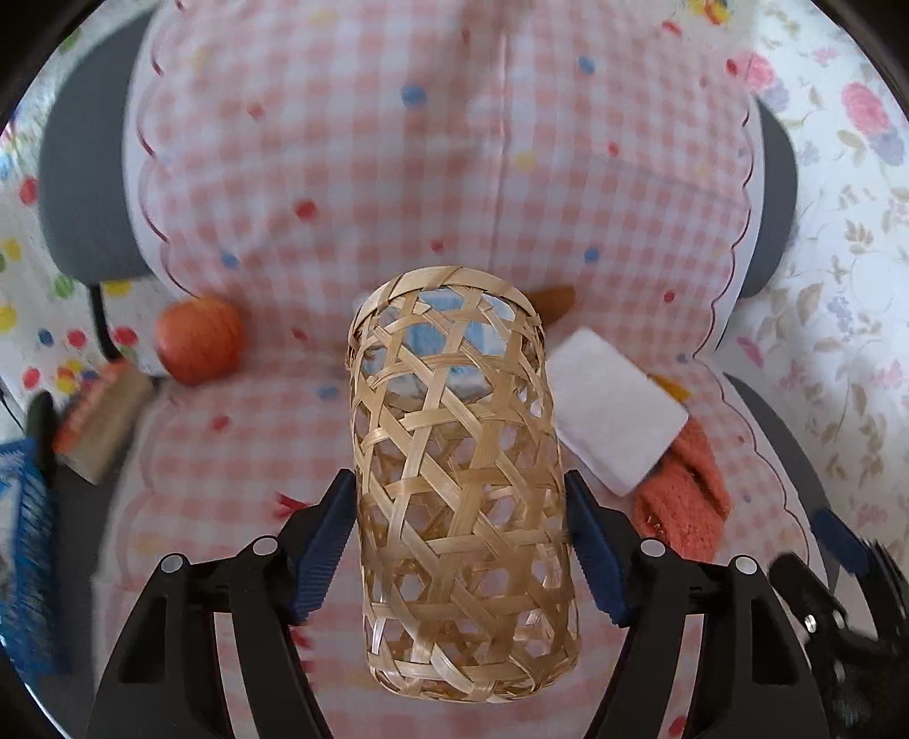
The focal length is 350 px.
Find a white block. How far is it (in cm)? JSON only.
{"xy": [617, 419], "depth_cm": 20.3}
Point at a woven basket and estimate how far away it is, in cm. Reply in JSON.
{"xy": [468, 593], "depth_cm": 7.6}
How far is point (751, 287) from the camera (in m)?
0.300
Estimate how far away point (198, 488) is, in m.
0.172
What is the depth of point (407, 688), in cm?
6.9
